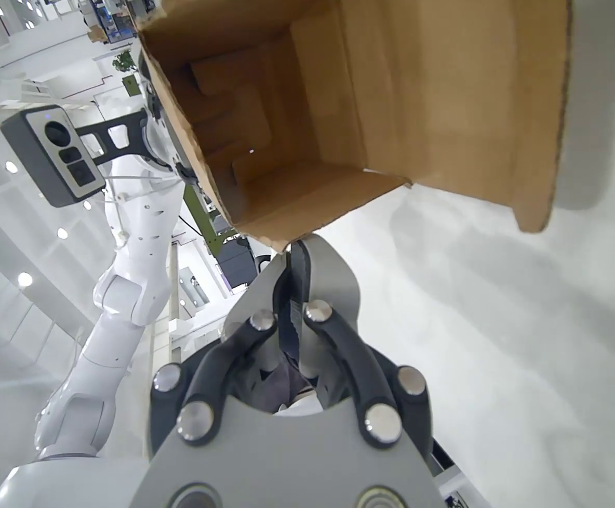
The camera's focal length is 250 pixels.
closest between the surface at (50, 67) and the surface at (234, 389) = surface at (234, 389)
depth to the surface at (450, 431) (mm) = 197
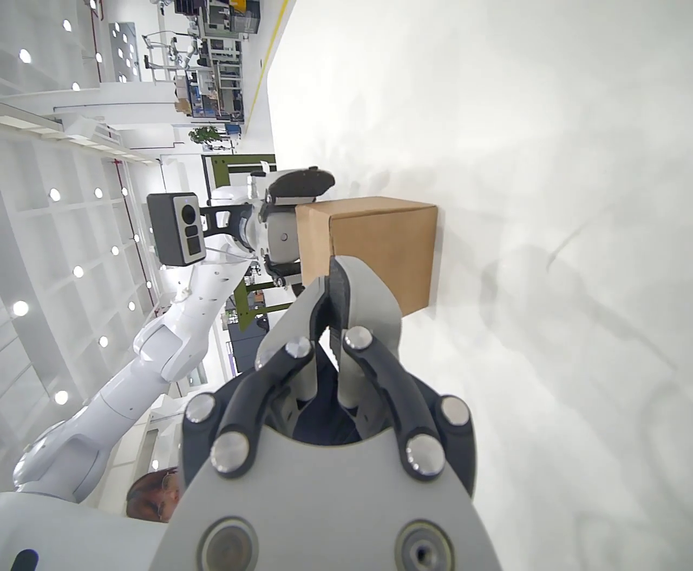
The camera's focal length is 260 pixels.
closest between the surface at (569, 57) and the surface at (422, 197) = surface at (569, 57)
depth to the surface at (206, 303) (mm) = 412
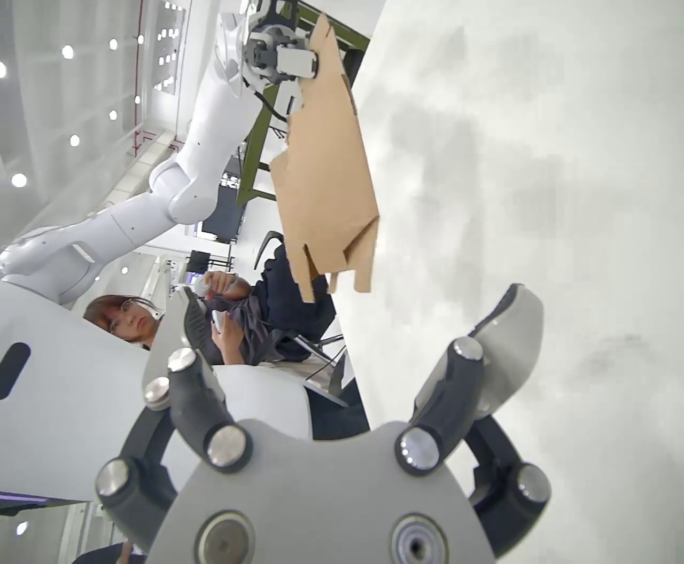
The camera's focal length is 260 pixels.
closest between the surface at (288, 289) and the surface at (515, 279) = surface at (515, 279)
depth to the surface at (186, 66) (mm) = 5415
